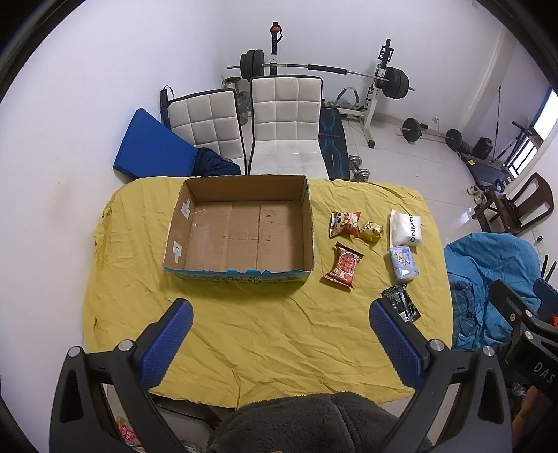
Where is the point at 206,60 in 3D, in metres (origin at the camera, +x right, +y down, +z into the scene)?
(-0.554, -1.339, 1.154)

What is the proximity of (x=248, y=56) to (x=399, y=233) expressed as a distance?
1.733 meters

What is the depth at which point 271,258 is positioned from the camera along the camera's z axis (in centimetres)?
55.1

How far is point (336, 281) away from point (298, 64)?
6.072 feet

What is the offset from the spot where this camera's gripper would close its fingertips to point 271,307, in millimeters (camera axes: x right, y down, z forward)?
(-20, 136, 367)

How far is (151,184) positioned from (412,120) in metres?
2.483

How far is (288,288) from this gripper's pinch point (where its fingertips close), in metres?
0.399

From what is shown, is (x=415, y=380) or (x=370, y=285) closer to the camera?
(x=415, y=380)

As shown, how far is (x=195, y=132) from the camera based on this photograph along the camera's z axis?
3.259 feet

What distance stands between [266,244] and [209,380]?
0.382 meters

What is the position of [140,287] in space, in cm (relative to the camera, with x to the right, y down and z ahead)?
(-38.7, 14.3, 49.8)

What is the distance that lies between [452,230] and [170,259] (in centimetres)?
205.9

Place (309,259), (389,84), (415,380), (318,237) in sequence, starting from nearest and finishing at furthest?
1. (415,380)
2. (309,259)
3. (318,237)
4. (389,84)

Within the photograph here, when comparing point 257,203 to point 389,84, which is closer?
point 257,203

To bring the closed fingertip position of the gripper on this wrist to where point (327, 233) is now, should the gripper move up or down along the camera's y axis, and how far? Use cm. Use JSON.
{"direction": "up", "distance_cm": 4.2}

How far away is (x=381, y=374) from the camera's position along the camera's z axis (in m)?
0.409

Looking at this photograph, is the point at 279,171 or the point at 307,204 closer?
the point at 307,204

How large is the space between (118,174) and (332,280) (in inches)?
33.72

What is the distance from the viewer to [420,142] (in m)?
2.000

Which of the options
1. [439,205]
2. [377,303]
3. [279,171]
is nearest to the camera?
[377,303]

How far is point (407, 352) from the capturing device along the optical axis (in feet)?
0.230

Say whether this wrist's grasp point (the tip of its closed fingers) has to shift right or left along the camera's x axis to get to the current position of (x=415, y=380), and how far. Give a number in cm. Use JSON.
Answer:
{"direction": "right", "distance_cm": 5.6}

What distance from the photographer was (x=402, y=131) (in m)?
2.003

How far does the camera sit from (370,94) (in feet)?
5.447

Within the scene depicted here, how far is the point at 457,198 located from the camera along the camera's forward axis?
1.633 m

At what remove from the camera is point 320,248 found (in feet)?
1.868

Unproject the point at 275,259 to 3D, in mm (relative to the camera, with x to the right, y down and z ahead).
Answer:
(-10, 59, 550)
